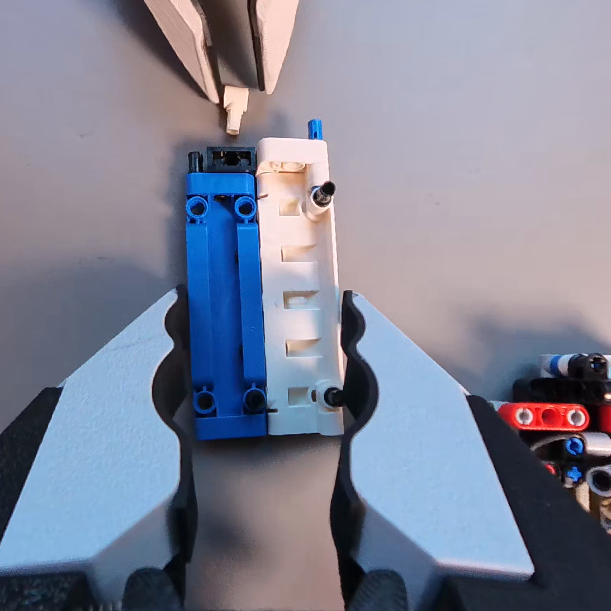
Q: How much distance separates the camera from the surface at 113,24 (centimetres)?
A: roughly 16.6cm
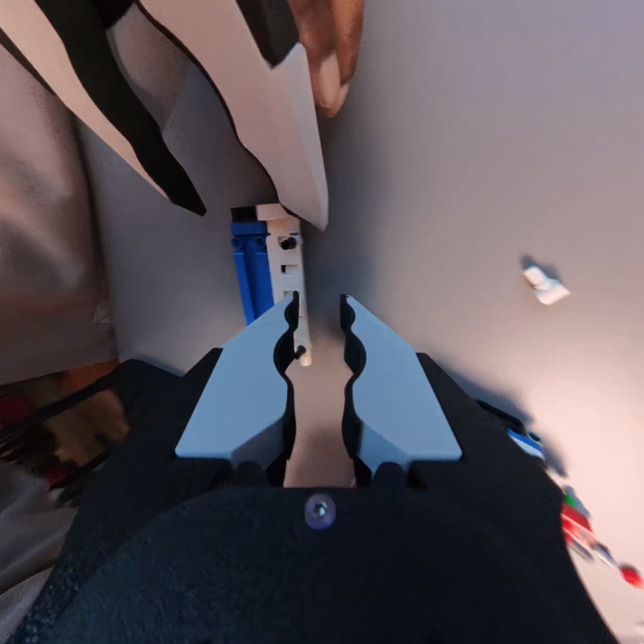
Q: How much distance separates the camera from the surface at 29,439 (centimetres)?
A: roughly 269.0cm
